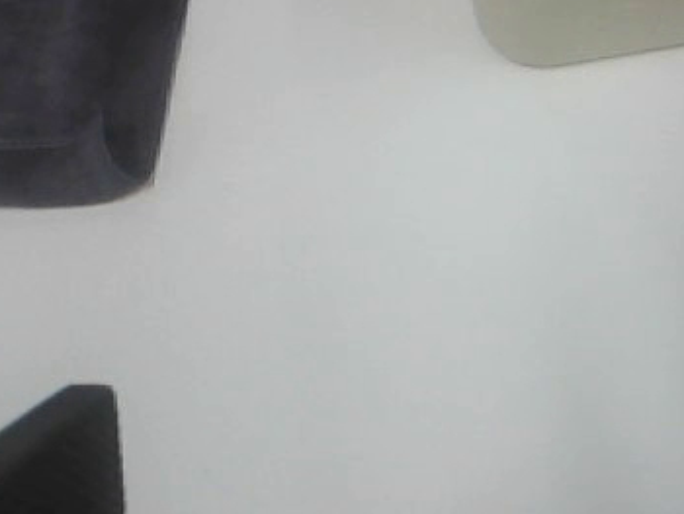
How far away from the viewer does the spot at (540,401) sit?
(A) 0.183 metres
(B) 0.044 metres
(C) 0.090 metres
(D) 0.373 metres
D
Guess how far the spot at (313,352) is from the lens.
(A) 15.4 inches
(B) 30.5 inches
A
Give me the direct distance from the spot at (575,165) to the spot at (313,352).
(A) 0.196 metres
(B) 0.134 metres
B
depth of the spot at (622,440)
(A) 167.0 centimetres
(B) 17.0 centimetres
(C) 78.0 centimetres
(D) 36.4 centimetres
D
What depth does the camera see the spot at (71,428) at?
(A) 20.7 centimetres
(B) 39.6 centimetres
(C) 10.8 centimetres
C
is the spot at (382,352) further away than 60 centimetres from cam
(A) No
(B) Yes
A
